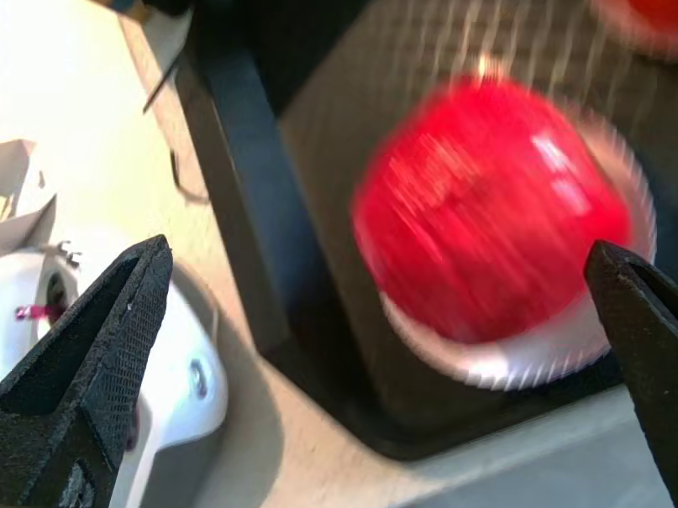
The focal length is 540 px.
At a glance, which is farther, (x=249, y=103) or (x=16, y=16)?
(x=16, y=16)

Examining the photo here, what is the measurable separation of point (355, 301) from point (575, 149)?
13.5 cm

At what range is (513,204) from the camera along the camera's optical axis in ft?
0.44

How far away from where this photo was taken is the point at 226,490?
30.4 centimetres

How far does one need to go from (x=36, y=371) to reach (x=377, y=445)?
169 millimetres

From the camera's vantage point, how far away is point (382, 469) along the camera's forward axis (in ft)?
0.80

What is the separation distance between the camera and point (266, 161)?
28.0 centimetres

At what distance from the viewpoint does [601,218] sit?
0.449 feet

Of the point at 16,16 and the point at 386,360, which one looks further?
the point at 16,16

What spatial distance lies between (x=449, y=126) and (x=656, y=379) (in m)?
0.08

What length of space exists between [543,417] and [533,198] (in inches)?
3.73

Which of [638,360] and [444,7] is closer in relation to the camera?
[638,360]

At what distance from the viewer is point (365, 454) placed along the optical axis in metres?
0.25

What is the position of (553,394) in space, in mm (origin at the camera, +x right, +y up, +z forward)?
(75, -49, 187)

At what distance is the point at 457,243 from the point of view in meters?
0.14

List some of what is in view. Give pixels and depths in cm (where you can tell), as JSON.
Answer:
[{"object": "shiny red apple", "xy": [494, 212], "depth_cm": 13.7}, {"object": "small white dish", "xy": [519, 359]}]

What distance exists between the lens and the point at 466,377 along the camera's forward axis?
21.4 centimetres

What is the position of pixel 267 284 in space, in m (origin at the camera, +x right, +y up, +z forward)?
(-0.033, -0.014, 0.250)
